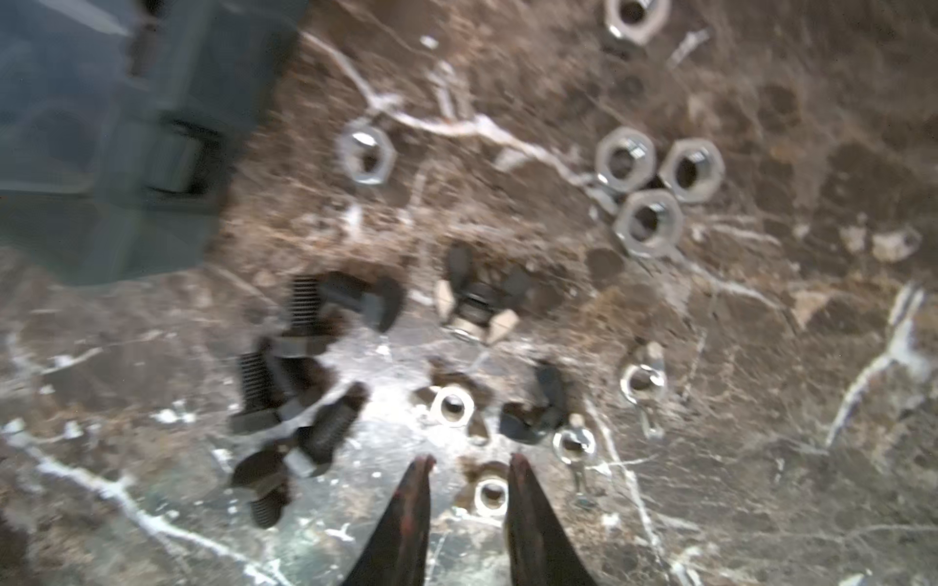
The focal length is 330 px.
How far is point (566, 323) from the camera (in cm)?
14.9
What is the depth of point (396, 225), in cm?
15.0
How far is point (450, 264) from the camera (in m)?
0.142
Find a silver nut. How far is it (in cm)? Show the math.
Position in the image: (692, 172)
Edge pixels: (668, 153), (719, 187)
Size in pixels = √((719 − 668)² + (187 − 153)²) = 61 px
True size ≈ 2.2 cm
Distance from the camera = focal length × true size / size in pixels = 330 × 2.2 / 61 = 11.9 cm
